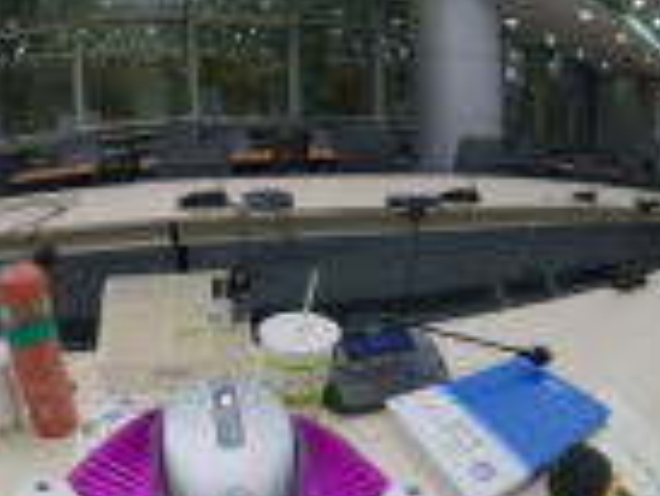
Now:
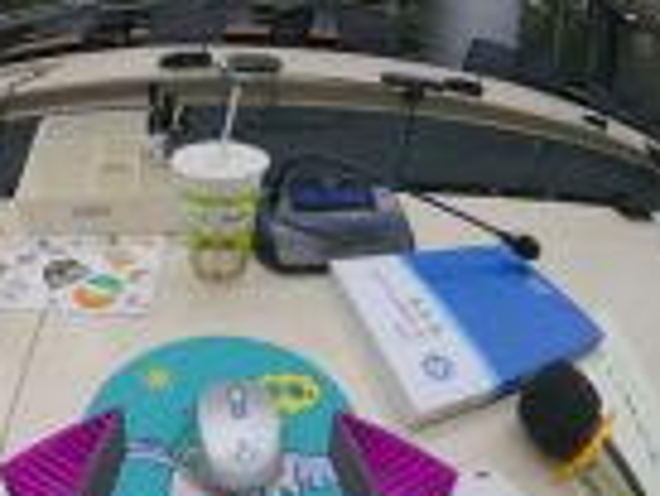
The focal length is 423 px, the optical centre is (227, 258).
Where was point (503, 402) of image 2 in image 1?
[536, 483]
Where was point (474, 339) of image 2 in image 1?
[507, 443]
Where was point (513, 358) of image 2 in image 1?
[539, 449]
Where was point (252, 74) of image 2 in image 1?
[268, 212]
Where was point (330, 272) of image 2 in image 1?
[386, 408]
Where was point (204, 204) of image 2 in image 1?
[291, 371]
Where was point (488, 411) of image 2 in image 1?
[525, 493]
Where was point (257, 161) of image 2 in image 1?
[330, 331]
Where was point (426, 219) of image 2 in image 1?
[456, 351]
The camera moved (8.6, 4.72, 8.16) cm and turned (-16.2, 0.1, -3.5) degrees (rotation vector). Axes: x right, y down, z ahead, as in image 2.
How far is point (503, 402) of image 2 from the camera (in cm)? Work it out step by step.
Same point in image 1: (536, 483)
Lens distortion: too large to triangulate
Depth ~ 31.4 cm
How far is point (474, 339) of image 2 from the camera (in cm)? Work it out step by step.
Same point in image 1: (507, 443)
Lens distortion: too large to triangulate
Depth ~ 34.6 cm
